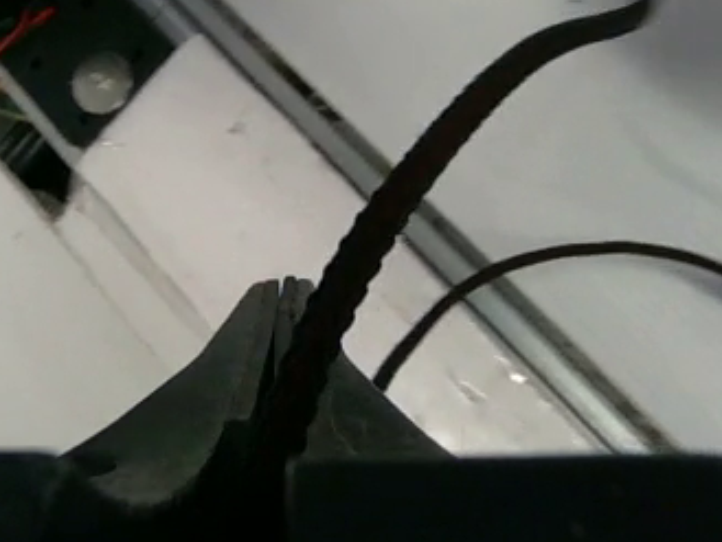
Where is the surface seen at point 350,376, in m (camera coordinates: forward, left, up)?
(0.102, 0.001, -0.012)

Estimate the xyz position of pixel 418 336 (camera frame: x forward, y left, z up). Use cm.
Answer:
(36.4, -2.3, -2.6)

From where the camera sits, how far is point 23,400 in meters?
0.42

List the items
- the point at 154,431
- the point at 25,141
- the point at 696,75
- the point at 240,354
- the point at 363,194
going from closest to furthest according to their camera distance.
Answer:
the point at 154,431 → the point at 240,354 → the point at 696,75 → the point at 363,194 → the point at 25,141

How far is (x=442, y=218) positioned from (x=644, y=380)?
100mm

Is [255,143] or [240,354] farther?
[255,143]

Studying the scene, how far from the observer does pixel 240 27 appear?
387 mm

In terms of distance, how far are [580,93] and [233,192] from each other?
0.504ft

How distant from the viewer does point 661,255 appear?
13.37 inches

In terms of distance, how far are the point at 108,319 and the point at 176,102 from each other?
0.11 meters

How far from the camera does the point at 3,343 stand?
1.403ft

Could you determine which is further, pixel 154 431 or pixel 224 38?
pixel 224 38

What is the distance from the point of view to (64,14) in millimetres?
404

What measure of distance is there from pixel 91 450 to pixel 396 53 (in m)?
0.31

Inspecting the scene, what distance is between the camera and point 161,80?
39.2 cm

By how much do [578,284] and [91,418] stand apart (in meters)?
0.23

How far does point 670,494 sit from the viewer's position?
34 mm

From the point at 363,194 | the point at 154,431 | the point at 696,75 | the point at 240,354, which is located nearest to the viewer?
the point at 154,431

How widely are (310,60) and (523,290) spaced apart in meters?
0.13

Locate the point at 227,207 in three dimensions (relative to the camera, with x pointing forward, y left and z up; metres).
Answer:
(0.386, 0.060, 0.029)

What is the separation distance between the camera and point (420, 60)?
14.26 inches

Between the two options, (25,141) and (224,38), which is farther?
(25,141)

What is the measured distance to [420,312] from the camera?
364 millimetres
